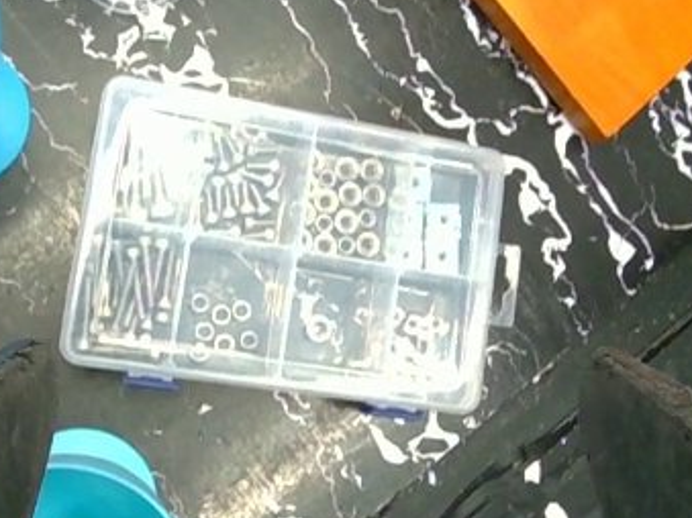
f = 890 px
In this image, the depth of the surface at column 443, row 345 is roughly 43.6 cm.
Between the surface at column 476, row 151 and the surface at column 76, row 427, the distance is 23.9 cm.
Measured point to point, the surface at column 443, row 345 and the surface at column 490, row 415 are 7.1 cm apart.
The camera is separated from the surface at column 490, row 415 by 48.4 cm.
